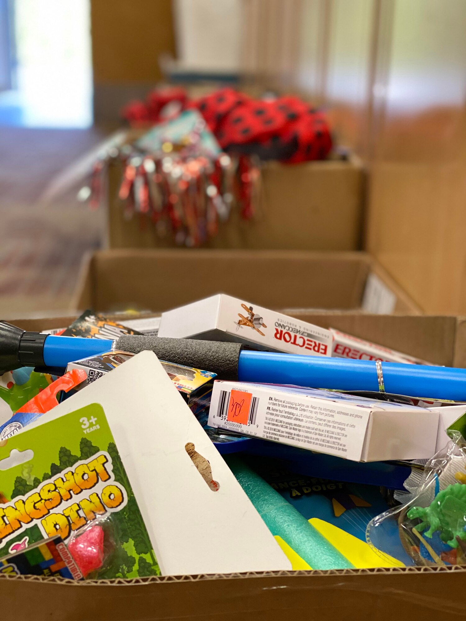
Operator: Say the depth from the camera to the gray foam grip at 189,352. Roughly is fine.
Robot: 67 cm from the camera.
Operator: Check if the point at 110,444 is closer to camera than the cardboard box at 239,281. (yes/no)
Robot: yes
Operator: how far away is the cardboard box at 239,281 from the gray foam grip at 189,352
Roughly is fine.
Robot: Around 68 cm.
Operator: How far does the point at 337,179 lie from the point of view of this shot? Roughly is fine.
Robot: 149 cm or so.
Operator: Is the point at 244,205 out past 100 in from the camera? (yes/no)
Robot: no
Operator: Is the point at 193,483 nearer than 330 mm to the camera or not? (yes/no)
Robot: no
